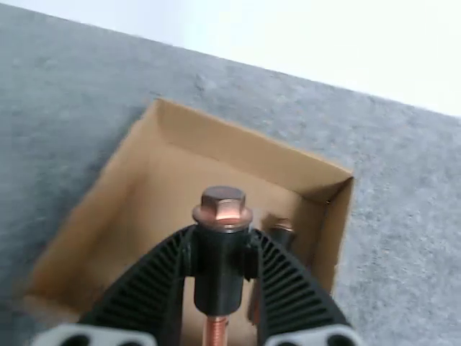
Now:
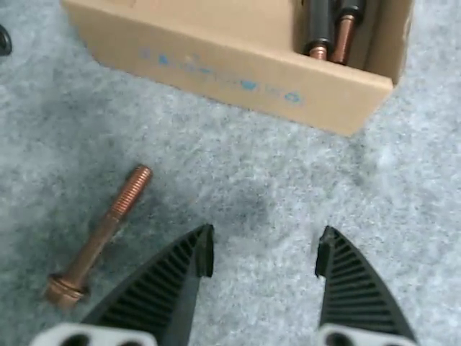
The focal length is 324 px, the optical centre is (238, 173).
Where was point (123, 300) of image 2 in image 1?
on the gripper
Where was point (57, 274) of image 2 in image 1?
out of view
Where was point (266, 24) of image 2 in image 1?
hidden
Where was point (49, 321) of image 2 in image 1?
out of view
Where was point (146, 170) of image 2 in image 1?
out of view
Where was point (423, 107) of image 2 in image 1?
out of view
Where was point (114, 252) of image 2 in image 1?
out of view
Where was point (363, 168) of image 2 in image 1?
out of view
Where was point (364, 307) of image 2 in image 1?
on the gripper
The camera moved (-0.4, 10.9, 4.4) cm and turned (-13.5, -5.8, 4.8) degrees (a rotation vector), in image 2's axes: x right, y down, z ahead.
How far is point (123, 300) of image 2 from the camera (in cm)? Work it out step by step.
Same point in image 1: it moves with the camera, so can't triangulate
Depth by eye ≈ 8.5 cm
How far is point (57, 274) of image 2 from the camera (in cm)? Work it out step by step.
Same point in image 1: out of view, so can't triangulate
Depth by eye ≈ 15.5 cm
